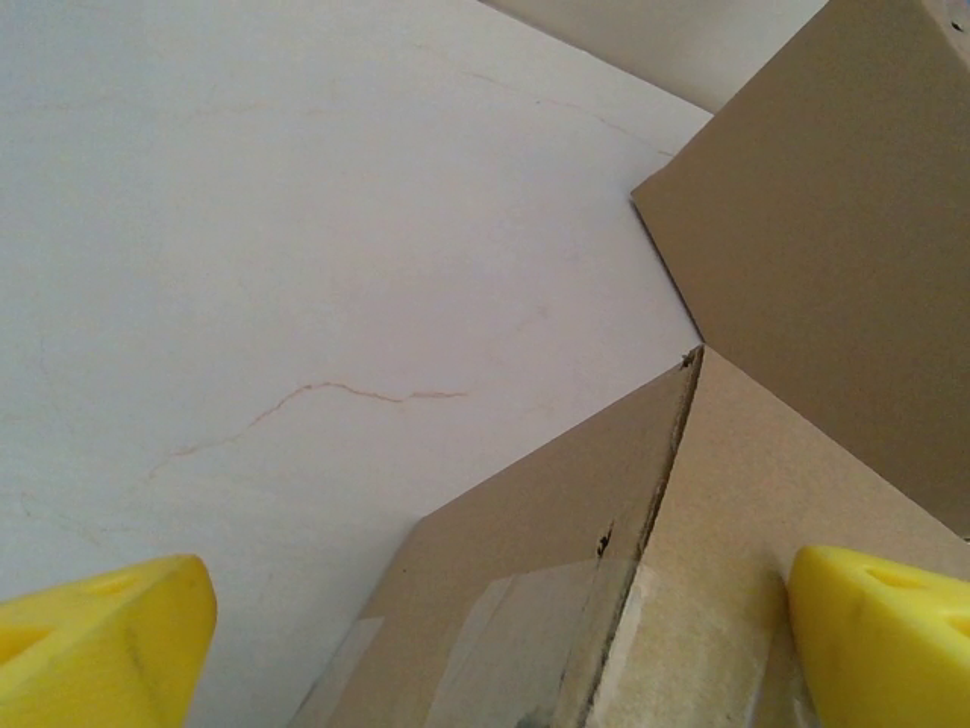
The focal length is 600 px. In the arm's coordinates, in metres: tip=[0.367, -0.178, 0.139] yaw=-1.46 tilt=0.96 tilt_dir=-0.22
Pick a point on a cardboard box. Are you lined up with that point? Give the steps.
Cardboard box: pixel (597, 587)
Going straight down, the gripper lands at: (336, 616)
Offset right in the image ~ 0.008 m
Offset up in the image ~ -0.002 m
Image right, in the arm's axes = (cos(yaw), sin(yaw)) = (cos(-1.46), sin(-1.46)) = (0.111, -0.994)
Image up, in the arm's axes = (-sin(yaw), cos(yaw)) = (0.994, 0.111)
Move = offset right * image right + offset up * image up = 0.008 * (0.111, -0.994) + (-0.002) * (0.994, 0.111) = (-0.001, -0.008) m
New position = tip + move = (0.367, -0.178) + (-0.001, -0.008) = (0.366, -0.186) m
Distance to move = sqrt((-0.001)**2 + (-0.008)**2) = 0.008 m
Lined up (within 0.02 m)? 0.008 < 0.02, so yes
